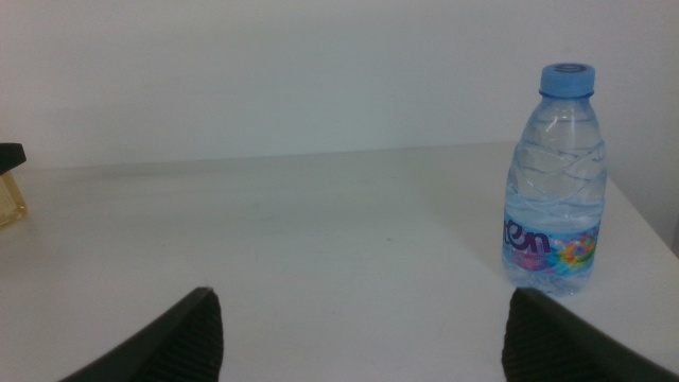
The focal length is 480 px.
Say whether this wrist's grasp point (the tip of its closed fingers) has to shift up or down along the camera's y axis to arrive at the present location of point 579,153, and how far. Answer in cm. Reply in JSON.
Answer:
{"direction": "up", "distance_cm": 5.8}

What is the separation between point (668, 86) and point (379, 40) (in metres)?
0.353

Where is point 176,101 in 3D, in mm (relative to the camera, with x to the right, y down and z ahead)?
(-204, -120, 628)

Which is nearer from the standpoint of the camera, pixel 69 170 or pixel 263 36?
pixel 263 36

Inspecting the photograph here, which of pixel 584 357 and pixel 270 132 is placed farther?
pixel 270 132

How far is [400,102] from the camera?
607 mm

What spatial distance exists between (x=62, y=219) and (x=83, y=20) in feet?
0.793

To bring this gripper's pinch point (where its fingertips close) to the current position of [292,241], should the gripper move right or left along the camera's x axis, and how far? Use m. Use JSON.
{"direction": "left", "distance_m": 0.046}

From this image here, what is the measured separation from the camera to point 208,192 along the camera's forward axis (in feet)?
1.895

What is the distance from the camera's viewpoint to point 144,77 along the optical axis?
61.5cm

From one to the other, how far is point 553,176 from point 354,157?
340 mm

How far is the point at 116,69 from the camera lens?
612 mm

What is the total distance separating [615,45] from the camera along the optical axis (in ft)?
1.833

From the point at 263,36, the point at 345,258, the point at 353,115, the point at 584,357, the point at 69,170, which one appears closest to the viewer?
the point at 584,357

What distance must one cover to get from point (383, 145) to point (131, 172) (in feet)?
1.146

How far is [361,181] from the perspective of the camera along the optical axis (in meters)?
0.562

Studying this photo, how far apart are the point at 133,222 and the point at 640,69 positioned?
0.611 m

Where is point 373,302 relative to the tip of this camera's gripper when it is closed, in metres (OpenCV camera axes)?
(0.024, 0.051, 0.246)

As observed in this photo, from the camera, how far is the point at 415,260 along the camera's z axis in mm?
409

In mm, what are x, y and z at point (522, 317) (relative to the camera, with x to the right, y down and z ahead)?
(42, 28, 107)

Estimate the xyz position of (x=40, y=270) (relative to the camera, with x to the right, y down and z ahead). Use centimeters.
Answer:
(-27.8, 7.3, 45.8)

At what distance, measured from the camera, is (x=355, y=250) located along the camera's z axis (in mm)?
432

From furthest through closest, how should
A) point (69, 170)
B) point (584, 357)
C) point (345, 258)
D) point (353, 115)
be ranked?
point (69, 170) > point (353, 115) > point (345, 258) > point (584, 357)

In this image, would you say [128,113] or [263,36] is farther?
[128,113]

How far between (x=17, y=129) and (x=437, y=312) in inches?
24.63

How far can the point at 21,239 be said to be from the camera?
1.707ft

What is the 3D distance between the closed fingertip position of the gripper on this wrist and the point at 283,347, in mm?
229
